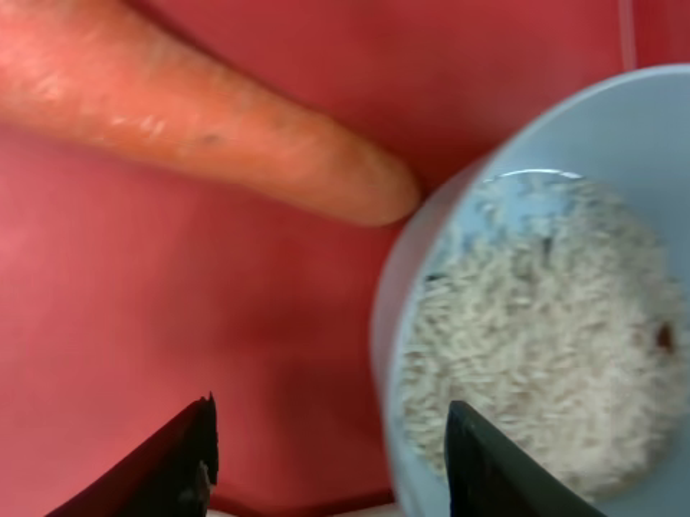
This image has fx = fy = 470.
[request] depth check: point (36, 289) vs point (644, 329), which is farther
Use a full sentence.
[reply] Checking point (36, 289) against point (644, 329), the farther from the camera turns out to be point (644, 329).
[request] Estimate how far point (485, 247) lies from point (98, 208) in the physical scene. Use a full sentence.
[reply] The estimated distance from point (485, 247) to point (98, 208) is 10 cm.
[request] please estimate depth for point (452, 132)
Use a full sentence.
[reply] The camera is separated from point (452, 132) by 13 cm.
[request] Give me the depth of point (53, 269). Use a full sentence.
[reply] Seen from the camera, point (53, 269) lies at a depth of 11 cm.
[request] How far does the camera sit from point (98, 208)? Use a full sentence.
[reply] Along the camera's viewing axis, point (98, 208) is 11 cm out.
